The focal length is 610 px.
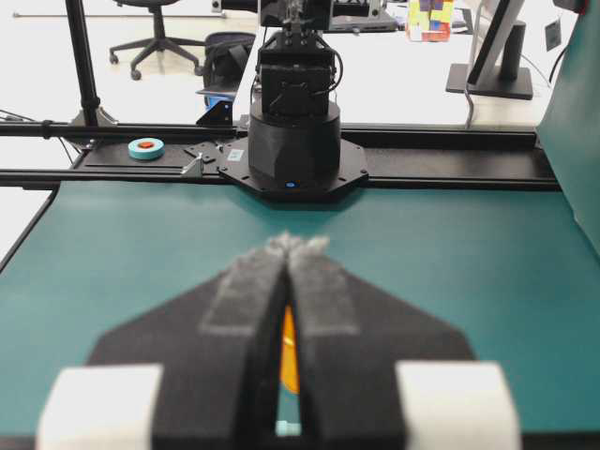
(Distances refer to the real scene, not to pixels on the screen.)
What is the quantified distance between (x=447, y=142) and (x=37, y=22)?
3216 millimetres

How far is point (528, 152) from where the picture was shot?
36.07 inches

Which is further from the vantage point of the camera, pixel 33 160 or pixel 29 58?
pixel 29 58

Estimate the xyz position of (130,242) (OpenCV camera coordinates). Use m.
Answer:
(-0.187, 0.010, 0.689)

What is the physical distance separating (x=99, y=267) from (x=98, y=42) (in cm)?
324.6

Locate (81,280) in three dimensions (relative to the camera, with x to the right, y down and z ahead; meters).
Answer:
(-0.221, 0.049, 0.627)

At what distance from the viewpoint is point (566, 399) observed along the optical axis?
0.503 meters

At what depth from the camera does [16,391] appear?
1.634ft

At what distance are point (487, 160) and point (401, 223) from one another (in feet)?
0.775

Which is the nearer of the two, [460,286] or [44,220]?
[460,286]

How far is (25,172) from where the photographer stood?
2.711 feet

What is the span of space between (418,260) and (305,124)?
0.695ft

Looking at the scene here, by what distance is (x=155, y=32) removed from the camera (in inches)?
133.39

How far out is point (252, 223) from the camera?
2.393 ft

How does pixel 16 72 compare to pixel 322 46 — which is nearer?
pixel 322 46

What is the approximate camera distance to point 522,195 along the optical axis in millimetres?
806

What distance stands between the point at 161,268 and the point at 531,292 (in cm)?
38.5

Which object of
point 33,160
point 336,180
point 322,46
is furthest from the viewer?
point 33,160

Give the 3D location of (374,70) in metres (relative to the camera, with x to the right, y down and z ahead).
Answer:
(0.161, -0.335, 1.255)

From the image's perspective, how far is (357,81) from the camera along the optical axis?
3.914 ft

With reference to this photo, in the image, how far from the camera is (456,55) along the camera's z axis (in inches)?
53.55

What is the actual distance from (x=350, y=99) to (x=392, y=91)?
0.098 meters

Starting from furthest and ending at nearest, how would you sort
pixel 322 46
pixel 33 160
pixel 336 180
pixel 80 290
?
pixel 33 160 > pixel 336 180 > pixel 322 46 > pixel 80 290
